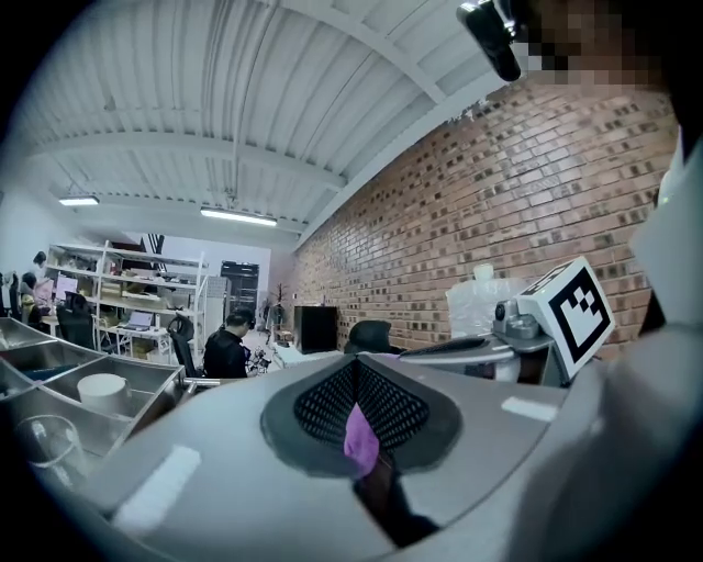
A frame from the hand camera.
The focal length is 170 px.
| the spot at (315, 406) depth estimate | 6.2 centimeters |
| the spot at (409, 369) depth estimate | 7.5 centimeters |
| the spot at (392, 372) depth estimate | 7.3 centimeters |
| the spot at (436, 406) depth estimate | 4.8 centimeters |
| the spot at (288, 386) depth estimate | 5.9 centimeters |
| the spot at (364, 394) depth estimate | 8.7 centimeters |
